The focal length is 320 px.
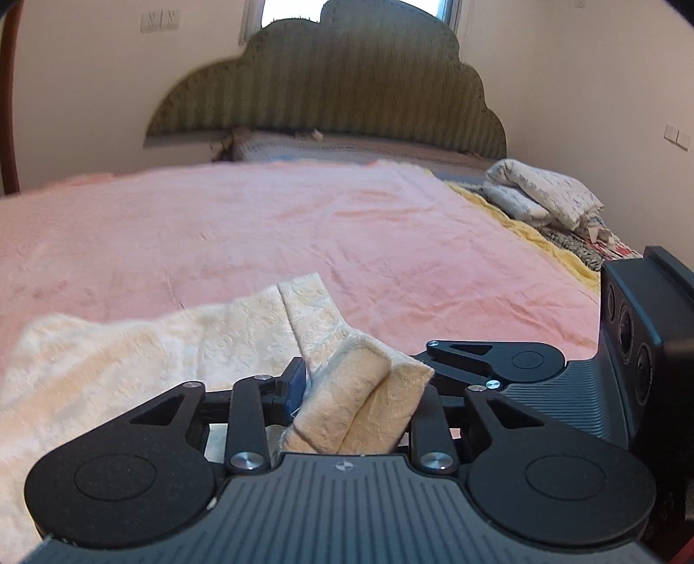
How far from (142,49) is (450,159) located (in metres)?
1.546

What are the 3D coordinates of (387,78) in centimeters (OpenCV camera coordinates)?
(21.1, -105.1, 132.7)

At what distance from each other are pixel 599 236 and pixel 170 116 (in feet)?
5.502

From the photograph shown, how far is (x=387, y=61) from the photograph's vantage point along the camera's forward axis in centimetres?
127.0

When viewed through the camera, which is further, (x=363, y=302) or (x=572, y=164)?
(x=572, y=164)

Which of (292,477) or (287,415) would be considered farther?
(287,415)

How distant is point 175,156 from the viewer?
3.917 ft

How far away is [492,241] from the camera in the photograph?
1.720 ft

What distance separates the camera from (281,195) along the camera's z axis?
1.710 feet

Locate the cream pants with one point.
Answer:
(143,347)

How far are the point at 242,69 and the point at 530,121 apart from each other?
5.757 feet

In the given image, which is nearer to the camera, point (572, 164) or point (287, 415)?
point (287, 415)

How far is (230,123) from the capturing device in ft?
3.919

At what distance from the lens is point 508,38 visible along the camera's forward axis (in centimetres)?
137.9

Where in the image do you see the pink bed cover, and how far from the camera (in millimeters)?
(304,217), 462 millimeters

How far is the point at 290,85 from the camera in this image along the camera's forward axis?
3.914ft

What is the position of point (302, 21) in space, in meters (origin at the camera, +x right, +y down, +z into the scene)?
(-0.177, -1.176, 1.027)

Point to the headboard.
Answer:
[330, 87]

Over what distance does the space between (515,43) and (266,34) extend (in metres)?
1.573

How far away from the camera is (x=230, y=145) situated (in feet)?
3.746
